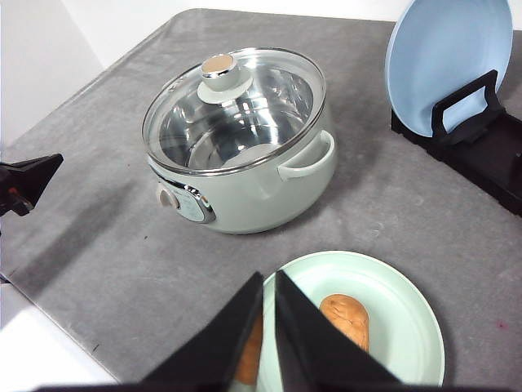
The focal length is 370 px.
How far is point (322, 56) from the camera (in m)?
0.735
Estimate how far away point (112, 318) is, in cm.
46.9
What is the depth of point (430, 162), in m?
0.508
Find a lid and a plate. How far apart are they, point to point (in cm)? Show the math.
Lid: at (240, 108), depth: about 55.9 cm
Plate: at (406, 343), depth: about 36.6 cm
Gap in the image plane: about 33.1 cm
Depth gap = 55.9 - 36.6 = 19.3 cm
Total distance = sqrt(gap in the image plane^2 + depth gap^2) = sqrt(33.1^2 + 19.3^2) = 38.3 cm
